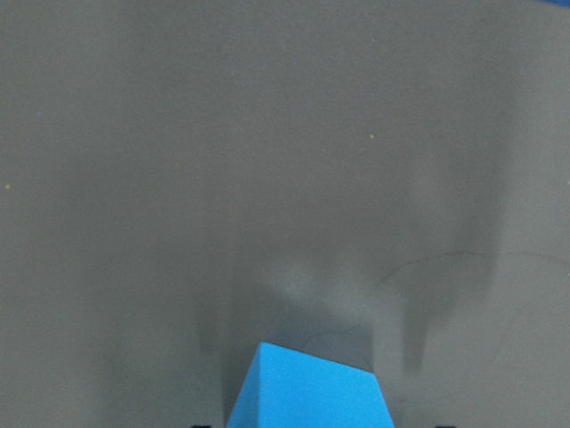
Question: Say whether the point at (x=415, y=51) is located less than 0.09 metres from the camera that shot this.
Answer: no

Question: Say whether the point at (x=489, y=409) is located less than 0.08 metres from the camera that shot this.
Answer: no

Question: Say whether the point at (x=340, y=253) is located less than 0.1 metres from the camera that shot this.
Answer: no

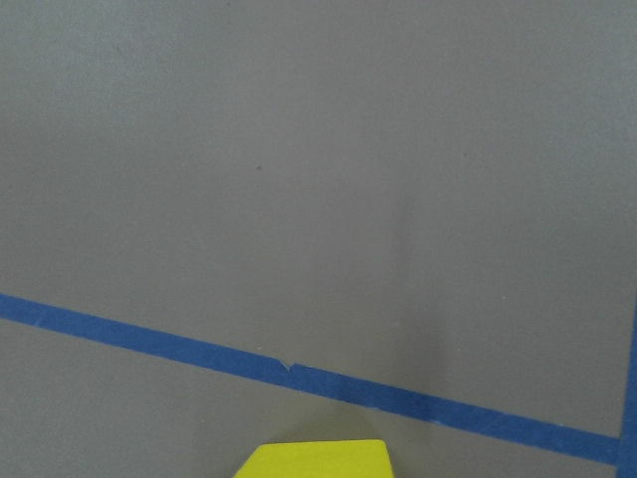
Question: Say whether the point at (x=102, y=296) is located less than 0.093 metres from the camera that shot this.
Answer: no

Question: Say whether the point at (x=509, y=374) is located less than 0.11 metres from the camera that shot this.
Answer: no

Question: Say whether the point at (x=613, y=21) is located less than 0.45 metres from the camera that shot this.
Answer: yes

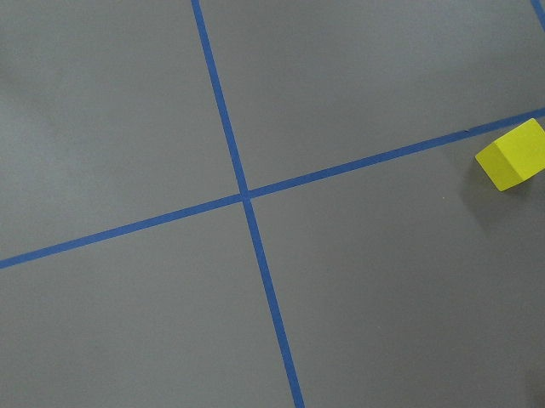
Question: Say whether the point at (x=183, y=381) is located less than 0.32 metres from the camera that shot this.
Answer: no

Question: Say whether the point at (x=37, y=149) is located less than 0.3 metres from the camera that shot this.
Answer: no

Question: Say whether the point at (x=1, y=101) is located less than 1 metre from the camera that shot this.
Answer: yes

